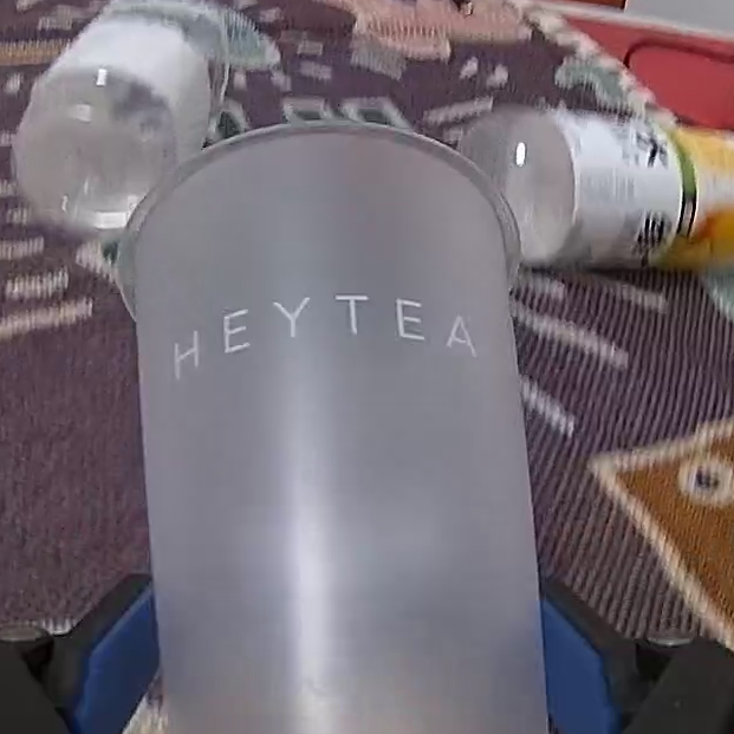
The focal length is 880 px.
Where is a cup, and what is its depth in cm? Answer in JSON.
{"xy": [329, 450], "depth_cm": 12.2}
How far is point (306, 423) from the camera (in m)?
0.123
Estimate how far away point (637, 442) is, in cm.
29.1
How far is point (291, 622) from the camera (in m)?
0.115
